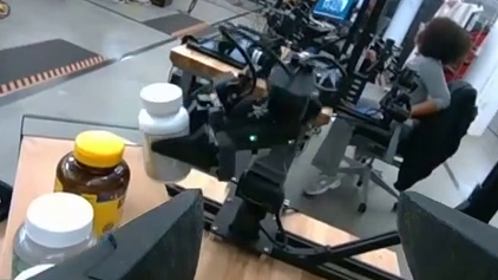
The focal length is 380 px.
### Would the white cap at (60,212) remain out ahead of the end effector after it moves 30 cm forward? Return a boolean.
false

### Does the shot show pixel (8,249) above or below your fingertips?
below

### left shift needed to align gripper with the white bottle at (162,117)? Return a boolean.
true

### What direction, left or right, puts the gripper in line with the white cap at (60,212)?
left

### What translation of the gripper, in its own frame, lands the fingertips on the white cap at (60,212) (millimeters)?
188 left; 107 down; 180 forward

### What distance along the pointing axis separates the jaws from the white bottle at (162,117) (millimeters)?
375

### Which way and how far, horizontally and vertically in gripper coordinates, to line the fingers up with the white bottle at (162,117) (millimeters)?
155 left; 82 down

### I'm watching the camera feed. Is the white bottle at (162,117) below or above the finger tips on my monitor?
above

